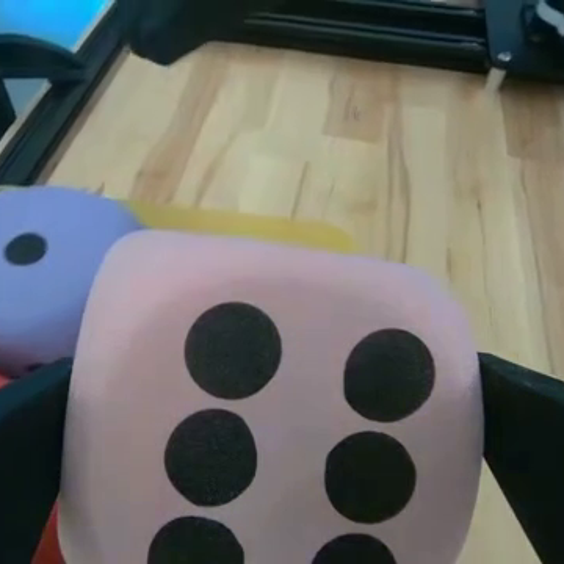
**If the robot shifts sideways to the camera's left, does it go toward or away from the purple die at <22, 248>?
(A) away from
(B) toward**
B

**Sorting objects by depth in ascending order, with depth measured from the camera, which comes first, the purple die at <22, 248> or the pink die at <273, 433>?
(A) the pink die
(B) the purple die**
A

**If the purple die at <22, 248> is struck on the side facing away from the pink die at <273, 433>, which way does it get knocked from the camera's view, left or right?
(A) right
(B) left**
A

